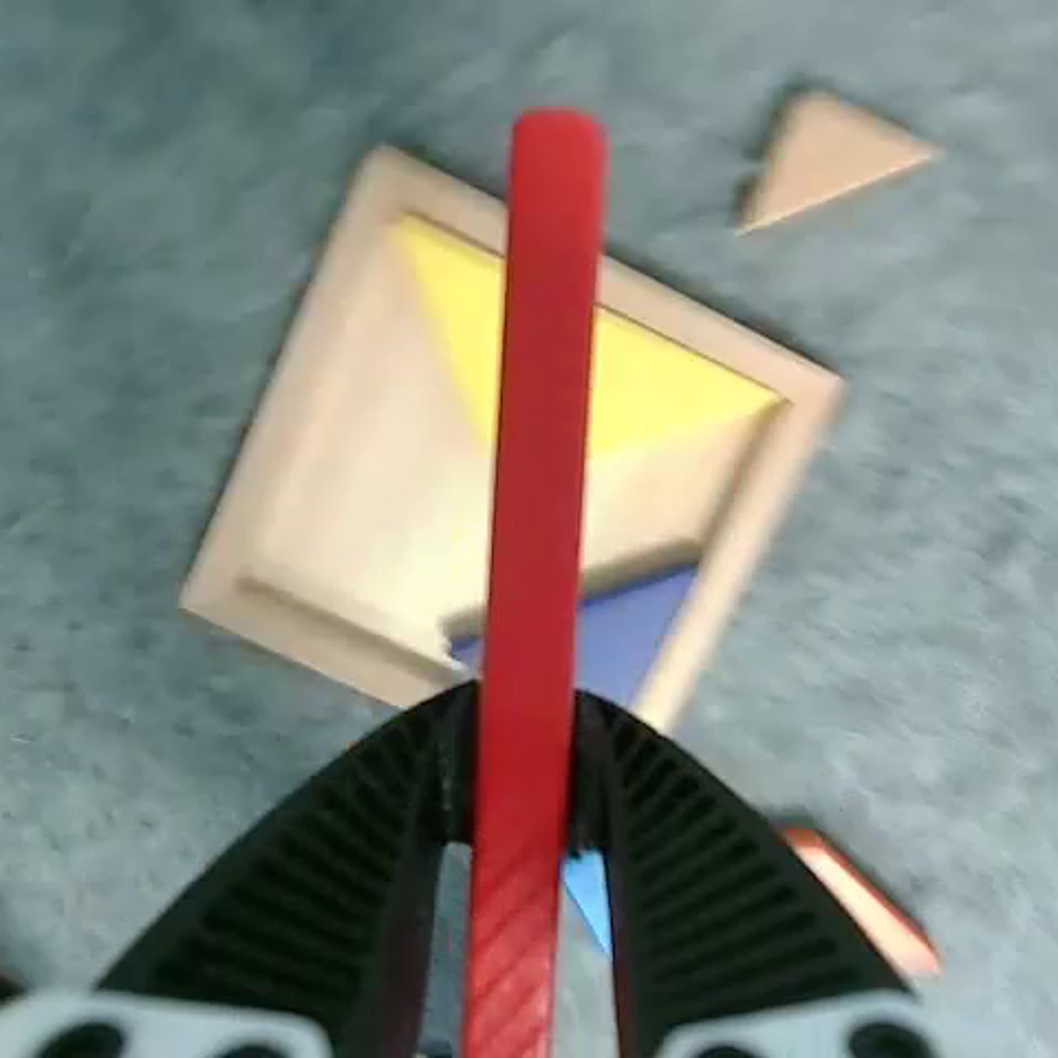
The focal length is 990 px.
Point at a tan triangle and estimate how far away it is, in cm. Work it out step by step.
Position in the image: (832, 157)
Edge pixels: (799, 94), (840, 196)
Size in pixels = sqrt((840 - 799)^2 + (196 - 94)^2) = 110 px
Real size ≈ 2.4 cm
Distance from the camera = focal length * real size / size in pixels = 990 * 2.4 / 110 = 21.6 cm
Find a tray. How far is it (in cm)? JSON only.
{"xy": [294, 530], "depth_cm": 24.6}
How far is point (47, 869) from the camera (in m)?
0.263
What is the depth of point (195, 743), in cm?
25.8
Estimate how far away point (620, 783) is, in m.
0.109
